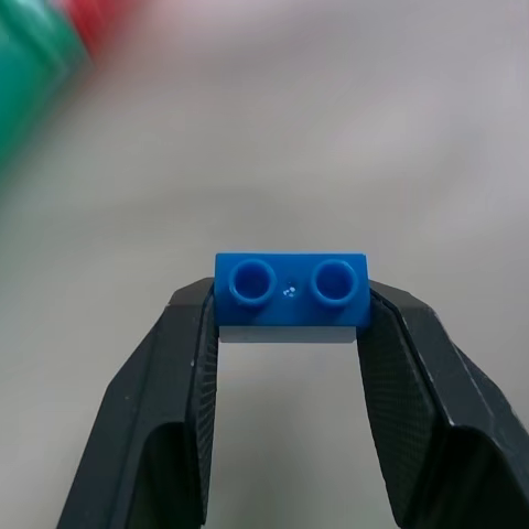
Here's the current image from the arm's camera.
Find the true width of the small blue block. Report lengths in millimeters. about 15 mm
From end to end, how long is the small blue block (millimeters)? about 31 mm
